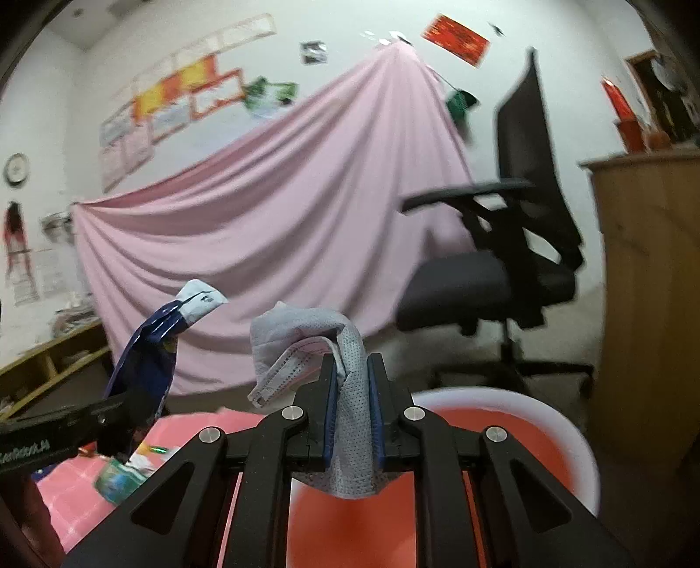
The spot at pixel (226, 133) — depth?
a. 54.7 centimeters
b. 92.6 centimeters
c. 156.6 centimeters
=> b
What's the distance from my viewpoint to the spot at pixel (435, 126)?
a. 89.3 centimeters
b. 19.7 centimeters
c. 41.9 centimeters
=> a
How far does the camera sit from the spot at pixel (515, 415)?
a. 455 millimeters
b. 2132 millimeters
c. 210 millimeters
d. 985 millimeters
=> c
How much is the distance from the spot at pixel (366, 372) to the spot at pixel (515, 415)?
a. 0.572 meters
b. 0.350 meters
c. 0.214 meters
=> c
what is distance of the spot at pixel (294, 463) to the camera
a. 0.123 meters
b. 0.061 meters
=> b
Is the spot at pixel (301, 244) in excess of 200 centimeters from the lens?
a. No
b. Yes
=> a
